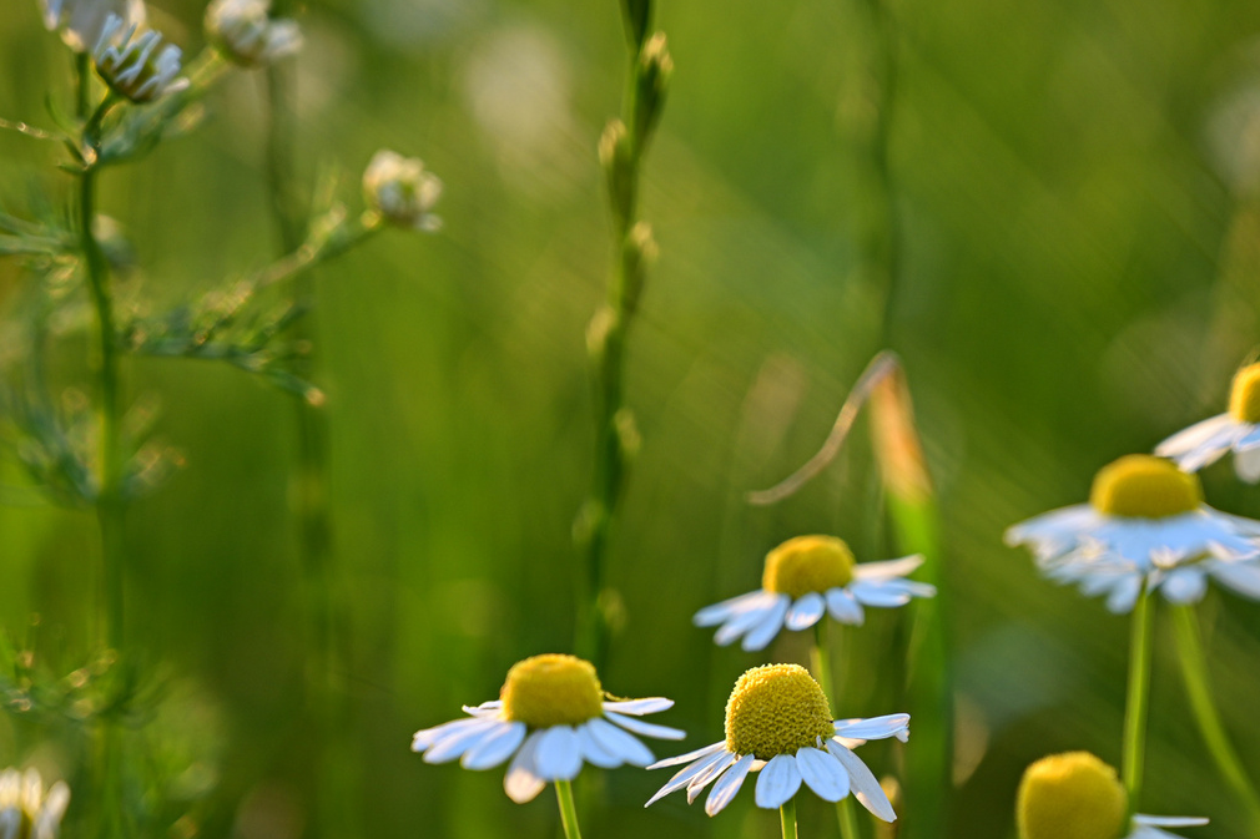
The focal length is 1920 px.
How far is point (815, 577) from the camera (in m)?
0.163
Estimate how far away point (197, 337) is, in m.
0.172
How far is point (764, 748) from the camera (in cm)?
13.5
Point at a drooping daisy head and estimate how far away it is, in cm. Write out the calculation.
Pixel: (548, 726)
Edges: (411, 742), (669, 703)
Apparent size = √((669 - 411)² + (742 - 703)²) = 261 px
Real size ≈ 1.9 cm
Distance = focal length × real size / apparent size = 1920 × 1.9 / 261 = 14.0 cm
